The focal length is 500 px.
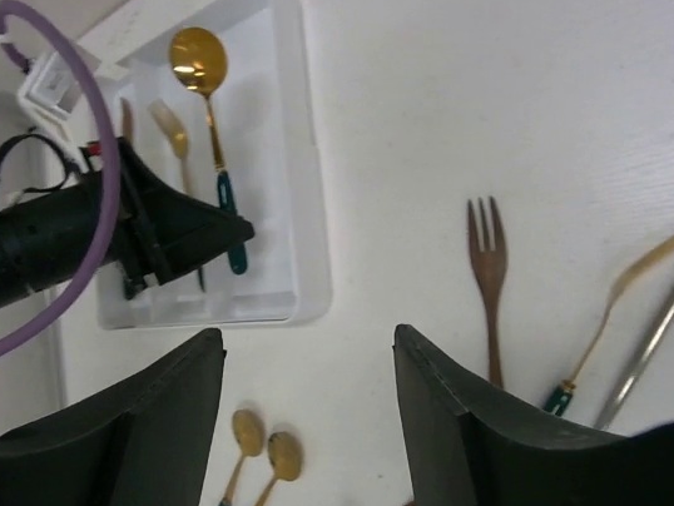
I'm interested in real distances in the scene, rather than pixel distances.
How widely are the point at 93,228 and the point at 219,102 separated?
0.649ft

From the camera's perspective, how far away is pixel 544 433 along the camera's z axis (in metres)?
0.068

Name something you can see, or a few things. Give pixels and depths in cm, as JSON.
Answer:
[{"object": "green handle", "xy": [559, 400], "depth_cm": 28.8}, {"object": "brown fork", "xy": [487, 269], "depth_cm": 31.6}, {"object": "white tray", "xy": [306, 158], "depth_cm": 38.3}, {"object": "gold spoon", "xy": [199, 60], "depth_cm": 34.0}]

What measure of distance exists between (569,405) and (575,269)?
80 millimetres

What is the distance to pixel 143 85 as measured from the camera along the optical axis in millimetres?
513

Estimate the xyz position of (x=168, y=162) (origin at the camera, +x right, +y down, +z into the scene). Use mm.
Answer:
(-169, -91, 494)

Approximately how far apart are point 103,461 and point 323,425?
0.342 m

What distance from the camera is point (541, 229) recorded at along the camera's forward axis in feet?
0.988

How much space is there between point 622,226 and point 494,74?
0.121 m

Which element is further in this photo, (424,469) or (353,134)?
(353,134)

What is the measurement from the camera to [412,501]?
1.135 ft

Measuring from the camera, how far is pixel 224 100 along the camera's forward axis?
17.71 inches

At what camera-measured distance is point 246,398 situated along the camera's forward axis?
1.440ft

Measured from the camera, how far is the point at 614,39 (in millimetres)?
281

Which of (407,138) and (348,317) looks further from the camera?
(348,317)

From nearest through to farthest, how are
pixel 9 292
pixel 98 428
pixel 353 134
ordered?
pixel 98 428, pixel 9 292, pixel 353 134

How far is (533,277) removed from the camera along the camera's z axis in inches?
11.97

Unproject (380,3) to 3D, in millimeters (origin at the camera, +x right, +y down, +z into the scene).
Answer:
(31, -181, 365)
